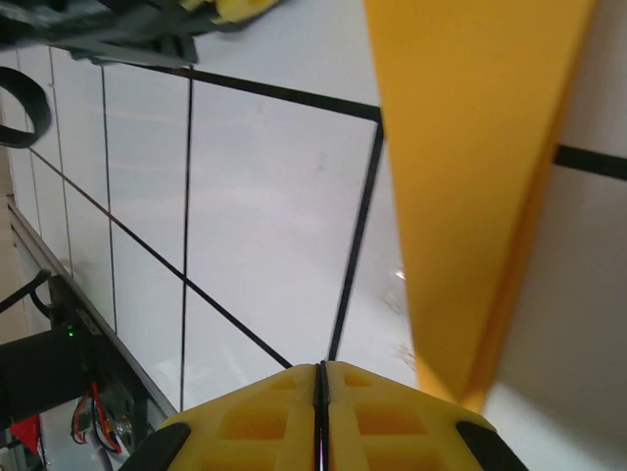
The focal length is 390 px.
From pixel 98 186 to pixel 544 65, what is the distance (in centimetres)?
27.5

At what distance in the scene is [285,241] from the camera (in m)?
0.142

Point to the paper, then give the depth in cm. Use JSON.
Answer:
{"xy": [469, 197], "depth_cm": 9.1}

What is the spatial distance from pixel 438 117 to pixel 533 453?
0.085 metres

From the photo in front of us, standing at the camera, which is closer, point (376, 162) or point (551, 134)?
point (551, 134)

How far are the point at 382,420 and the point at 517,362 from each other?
0.042m

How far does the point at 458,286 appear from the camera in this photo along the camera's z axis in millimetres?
97

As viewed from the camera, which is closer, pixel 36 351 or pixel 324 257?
pixel 324 257

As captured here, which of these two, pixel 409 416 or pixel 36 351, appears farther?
pixel 36 351

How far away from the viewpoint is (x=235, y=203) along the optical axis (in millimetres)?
159

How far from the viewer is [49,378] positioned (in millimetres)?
298

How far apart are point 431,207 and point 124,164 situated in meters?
0.197

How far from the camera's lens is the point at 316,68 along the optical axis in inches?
4.62

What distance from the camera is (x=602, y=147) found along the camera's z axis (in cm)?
7.4

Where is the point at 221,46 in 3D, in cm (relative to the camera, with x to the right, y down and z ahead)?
(-3.5, -7.4, 14.7)

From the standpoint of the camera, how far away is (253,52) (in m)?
0.135

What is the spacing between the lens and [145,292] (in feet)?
0.801

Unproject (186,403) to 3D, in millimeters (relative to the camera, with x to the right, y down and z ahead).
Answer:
(-76, 99, 232)
